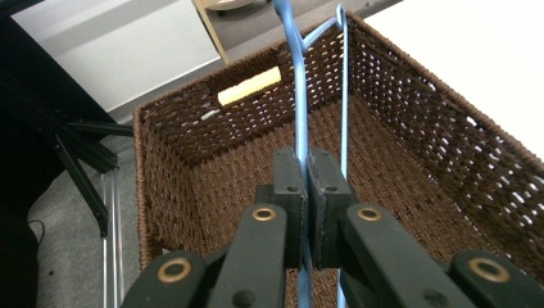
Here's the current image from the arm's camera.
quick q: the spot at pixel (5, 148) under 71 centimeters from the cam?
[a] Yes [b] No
b
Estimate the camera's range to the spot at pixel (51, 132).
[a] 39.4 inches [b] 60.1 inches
a
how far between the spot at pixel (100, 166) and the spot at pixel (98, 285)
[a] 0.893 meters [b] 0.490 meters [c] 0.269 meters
b
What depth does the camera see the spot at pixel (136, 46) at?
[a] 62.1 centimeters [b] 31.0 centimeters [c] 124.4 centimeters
c
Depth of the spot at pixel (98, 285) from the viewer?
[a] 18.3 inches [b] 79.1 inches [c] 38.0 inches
c
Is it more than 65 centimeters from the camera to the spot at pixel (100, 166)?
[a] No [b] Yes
b
